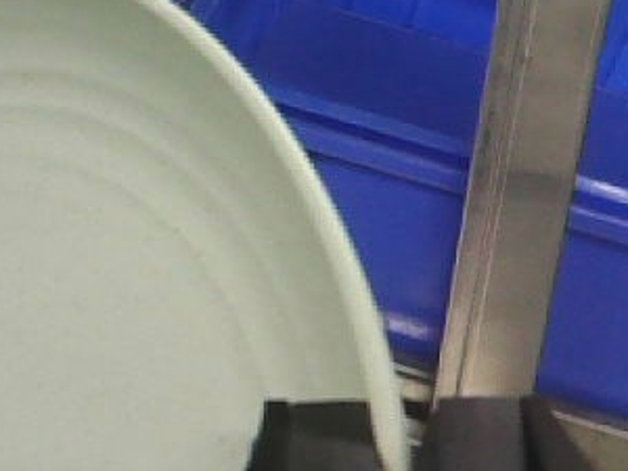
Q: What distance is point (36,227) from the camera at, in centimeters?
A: 16.9 cm
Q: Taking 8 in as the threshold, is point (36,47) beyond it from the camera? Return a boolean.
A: False
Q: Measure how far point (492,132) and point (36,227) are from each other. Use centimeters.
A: 46.3 cm
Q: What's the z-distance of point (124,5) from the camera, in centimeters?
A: 15.1 cm
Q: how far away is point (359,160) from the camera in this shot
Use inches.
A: 27.3 in
